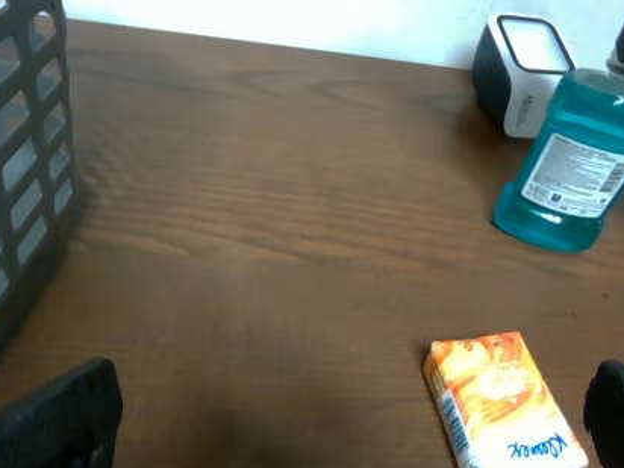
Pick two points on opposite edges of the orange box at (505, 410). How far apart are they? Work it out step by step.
Actual size ≈ 5.7 cm
Endpoints: (447, 431), (550, 394)
Apparent size = √((550 − 447)² + (431 − 394)²) = 109 px
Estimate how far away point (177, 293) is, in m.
0.29
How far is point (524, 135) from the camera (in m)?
0.51
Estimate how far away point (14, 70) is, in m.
0.19
